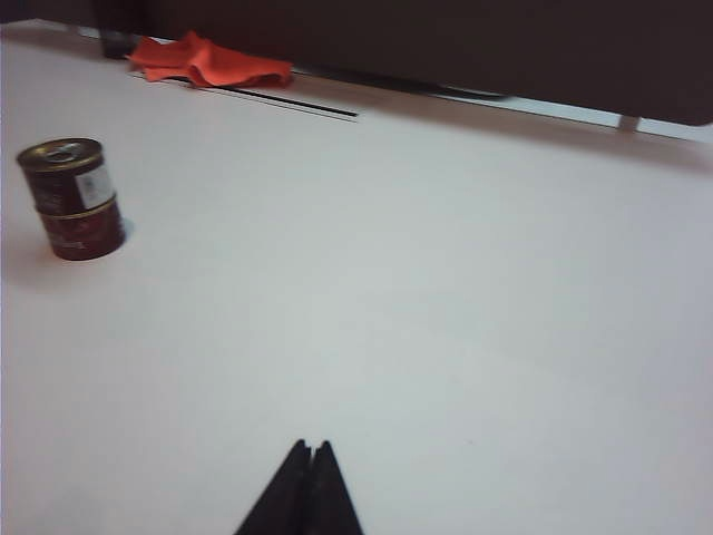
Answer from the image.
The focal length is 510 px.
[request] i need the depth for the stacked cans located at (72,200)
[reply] ~34.9 cm
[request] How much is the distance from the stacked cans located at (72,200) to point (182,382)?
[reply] ~16.3 cm
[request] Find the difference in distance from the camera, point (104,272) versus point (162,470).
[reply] ~12.4 cm
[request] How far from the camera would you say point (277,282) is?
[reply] ~36.0 cm
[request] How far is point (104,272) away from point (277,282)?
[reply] ~12.3 cm
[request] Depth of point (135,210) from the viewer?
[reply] ~43.7 cm
